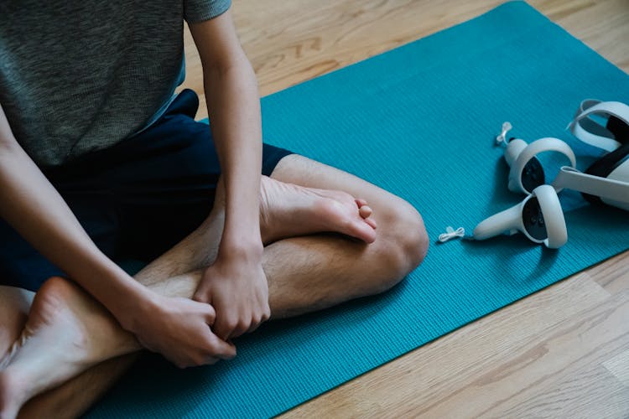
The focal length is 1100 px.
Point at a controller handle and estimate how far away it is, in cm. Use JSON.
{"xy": [529, 219], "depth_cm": 159.5}
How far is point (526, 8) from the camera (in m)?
2.033
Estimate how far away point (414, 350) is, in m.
1.500
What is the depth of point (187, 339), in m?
1.342
